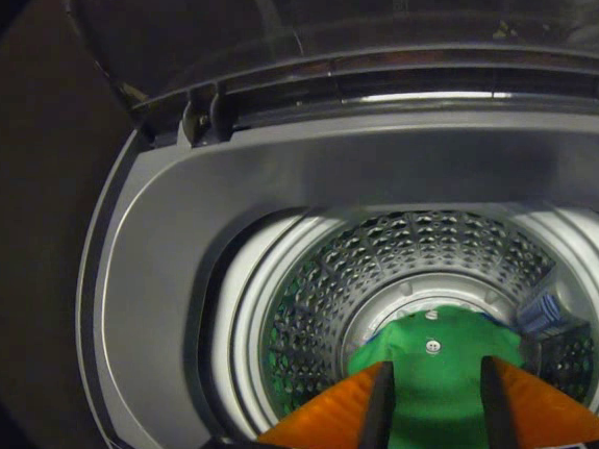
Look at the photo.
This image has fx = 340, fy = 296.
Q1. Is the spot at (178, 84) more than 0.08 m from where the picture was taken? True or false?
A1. true

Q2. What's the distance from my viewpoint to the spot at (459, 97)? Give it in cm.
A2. About 15.2 cm from the camera.

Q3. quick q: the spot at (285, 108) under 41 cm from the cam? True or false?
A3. true

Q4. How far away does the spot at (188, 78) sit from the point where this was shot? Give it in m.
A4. 0.185 m from the camera.

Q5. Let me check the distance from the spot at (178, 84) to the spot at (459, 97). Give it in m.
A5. Straight line: 0.168 m.

